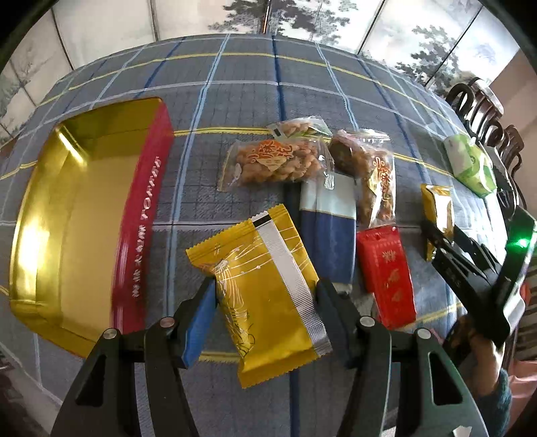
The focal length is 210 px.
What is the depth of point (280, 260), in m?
0.121
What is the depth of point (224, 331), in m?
0.146
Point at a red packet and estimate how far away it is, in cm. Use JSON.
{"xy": [379, 248], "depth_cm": 17.4}
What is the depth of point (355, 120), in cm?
24.4
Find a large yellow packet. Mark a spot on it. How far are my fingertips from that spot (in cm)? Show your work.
Where the fingertips would meet: at (267, 282), depth: about 13.1 cm
Large yellow packet: at (261, 267), depth: about 12.0 cm
Forward = object depth - fingertip depth = 12.0 - 13.1 = -1.1 cm
Right of the fingertips: about -0.3 cm
Down from the fingertips: about -1.2 cm
Total distance = sqrt(forward^2 + right^2 + down^2) = sqrt((-1.1)^2 + (-0.3)^2 + (-1.2)^2) = 1.7 cm
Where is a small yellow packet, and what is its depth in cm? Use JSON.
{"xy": [437, 196], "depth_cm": 18.7}
